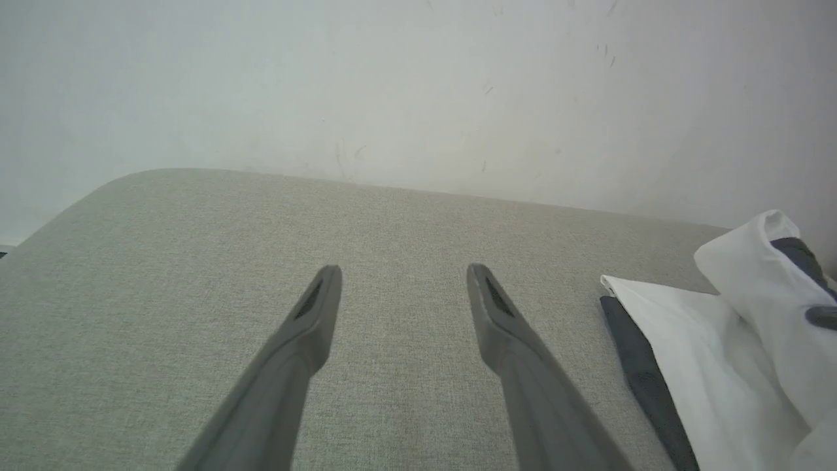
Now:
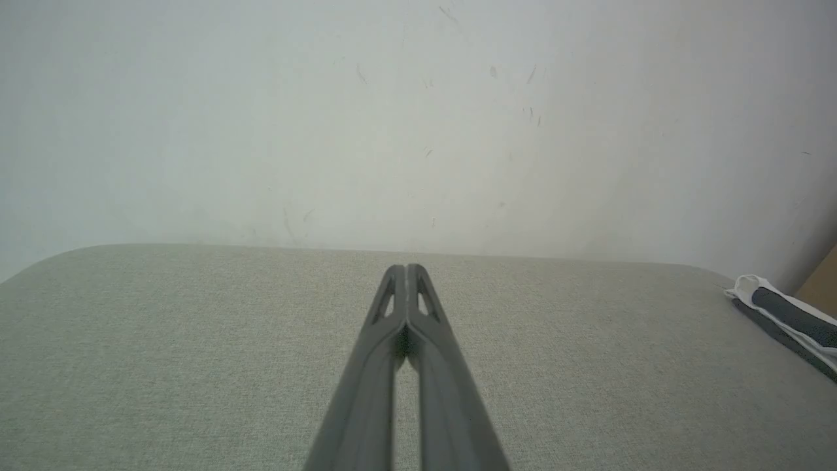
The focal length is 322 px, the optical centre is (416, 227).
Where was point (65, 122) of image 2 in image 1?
[128, 42]
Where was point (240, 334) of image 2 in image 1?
[314, 255]
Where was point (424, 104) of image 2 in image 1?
[489, 37]
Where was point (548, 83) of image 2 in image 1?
[628, 20]
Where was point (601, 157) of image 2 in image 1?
[671, 108]
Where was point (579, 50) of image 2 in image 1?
out of view
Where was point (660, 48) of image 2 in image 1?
out of view
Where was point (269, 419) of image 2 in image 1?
[350, 329]
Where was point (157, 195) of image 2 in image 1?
[216, 122]
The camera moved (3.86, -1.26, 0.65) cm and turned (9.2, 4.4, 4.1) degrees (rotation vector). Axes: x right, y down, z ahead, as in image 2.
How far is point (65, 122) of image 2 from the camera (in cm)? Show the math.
In image 1: (128, 42)
Lens distortion: too large to triangulate
Depth by eye ≈ 42.9 cm
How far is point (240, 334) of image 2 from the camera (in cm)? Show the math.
In image 1: (314, 255)
Lens distortion: small
With the camera's turn undone = (314, 255) rotated by (-9.2, -4.4, -4.1) degrees = (287, 319)
Disparity in x = 287 - 240 = 47 px
Pixels from centre = 287 - 416 = -129 px
Depth = (focal length * move right - pixels from centre * move ahead) / disparity = (322 * 3.86 - (-129) * 0.65) / 47 = (1242.92 - (-83.85)) / 47 = 1326.77 / 47 = 28.2 cm
